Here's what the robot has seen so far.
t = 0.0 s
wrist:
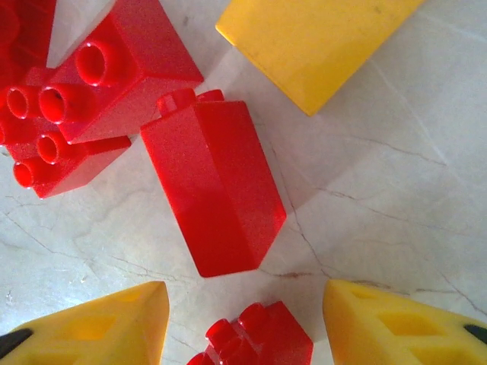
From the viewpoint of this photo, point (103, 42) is 63 millimeters away.
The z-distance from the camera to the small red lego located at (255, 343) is 85 millimeters.
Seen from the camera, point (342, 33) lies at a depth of 61 millimeters.
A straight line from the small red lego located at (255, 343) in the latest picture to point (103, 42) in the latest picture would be 85 millimeters long.
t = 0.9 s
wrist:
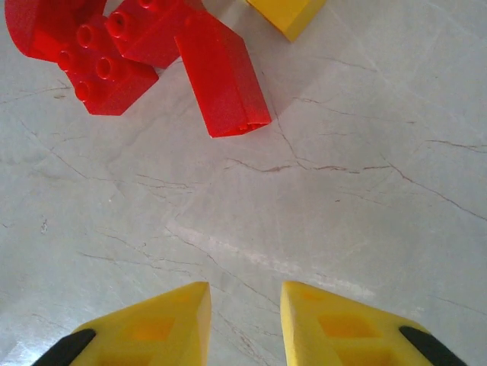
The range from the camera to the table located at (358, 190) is 121 millimeters.
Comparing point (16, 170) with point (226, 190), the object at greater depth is point (16, 170).
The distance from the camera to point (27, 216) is 197 millimeters.
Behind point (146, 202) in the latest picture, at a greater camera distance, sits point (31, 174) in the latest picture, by 28 millimeters.
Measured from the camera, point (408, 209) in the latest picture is 116 millimeters away.
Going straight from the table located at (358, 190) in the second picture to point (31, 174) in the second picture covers 192 millimeters.
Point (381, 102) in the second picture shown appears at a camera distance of 112 millimeters.
